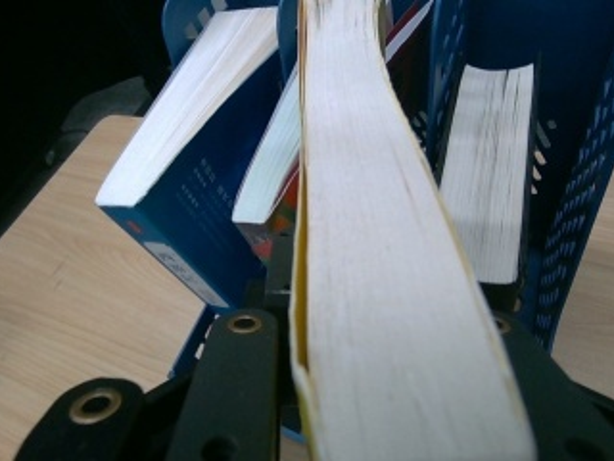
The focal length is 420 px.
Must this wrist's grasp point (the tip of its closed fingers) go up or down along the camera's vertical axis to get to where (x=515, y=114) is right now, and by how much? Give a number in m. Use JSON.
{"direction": "up", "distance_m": 0.066}

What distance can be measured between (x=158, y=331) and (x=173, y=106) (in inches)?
11.50

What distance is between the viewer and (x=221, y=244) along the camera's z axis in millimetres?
264

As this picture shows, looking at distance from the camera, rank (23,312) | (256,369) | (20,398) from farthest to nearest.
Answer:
(23,312), (20,398), (256,369)

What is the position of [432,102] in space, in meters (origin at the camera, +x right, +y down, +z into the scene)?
(0.062, -0.063, 0.207)

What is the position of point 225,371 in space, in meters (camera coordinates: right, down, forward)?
(-0.013, 0.022, 0.065)

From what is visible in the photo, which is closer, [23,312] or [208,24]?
[208,24]

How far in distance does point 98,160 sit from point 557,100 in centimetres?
62.6

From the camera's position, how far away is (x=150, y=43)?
1.554 meters

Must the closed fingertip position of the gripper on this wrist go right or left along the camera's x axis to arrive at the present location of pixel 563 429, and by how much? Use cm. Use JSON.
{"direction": "right", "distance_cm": 2.5}

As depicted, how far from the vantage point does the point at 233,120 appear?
9.48 inches

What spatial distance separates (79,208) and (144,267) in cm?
18.2

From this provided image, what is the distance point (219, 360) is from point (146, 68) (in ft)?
5.847

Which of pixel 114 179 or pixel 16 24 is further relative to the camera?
pixel 16 24

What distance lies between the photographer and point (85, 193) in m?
0.618

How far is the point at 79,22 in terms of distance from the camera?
1527 mm

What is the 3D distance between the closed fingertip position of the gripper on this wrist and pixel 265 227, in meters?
0.067

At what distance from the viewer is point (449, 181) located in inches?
7.89

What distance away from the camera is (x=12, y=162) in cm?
152.9

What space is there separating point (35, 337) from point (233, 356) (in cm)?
53.4

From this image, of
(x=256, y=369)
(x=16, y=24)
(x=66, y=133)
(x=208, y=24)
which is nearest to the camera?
(x=256, y=369)

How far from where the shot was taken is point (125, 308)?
1.571 ft

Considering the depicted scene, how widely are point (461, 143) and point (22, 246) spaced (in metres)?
0.617

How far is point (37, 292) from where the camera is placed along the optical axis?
530 mm

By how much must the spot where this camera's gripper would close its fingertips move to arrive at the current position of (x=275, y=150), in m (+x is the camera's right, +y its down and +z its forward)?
(-0.023, -0.043, 0.080)

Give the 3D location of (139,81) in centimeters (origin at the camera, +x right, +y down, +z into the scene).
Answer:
(-74.8, -66.3, 184.7)

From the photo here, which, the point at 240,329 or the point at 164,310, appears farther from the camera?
the point at 164,310
